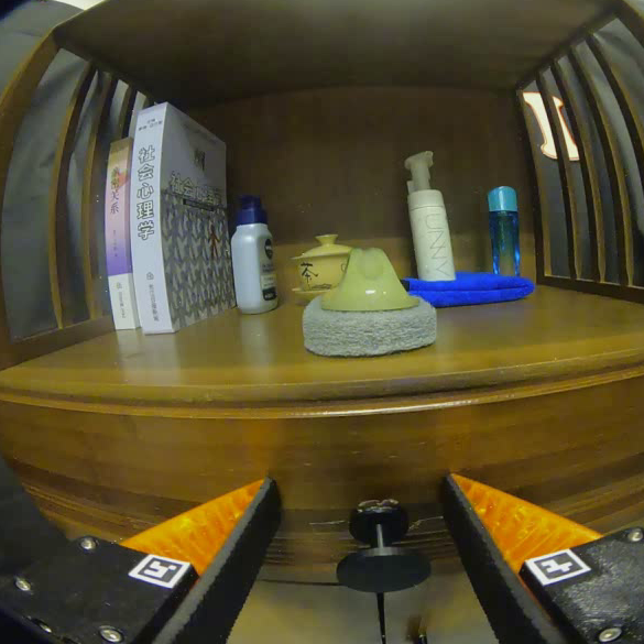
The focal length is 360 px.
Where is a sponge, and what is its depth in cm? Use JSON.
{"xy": [364, 333], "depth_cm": 18.5}
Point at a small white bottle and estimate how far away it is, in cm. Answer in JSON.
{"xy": [252, 242], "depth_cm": 32.9}
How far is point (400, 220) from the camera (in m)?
0.46
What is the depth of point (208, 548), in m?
0.09
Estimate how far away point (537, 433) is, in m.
0.14
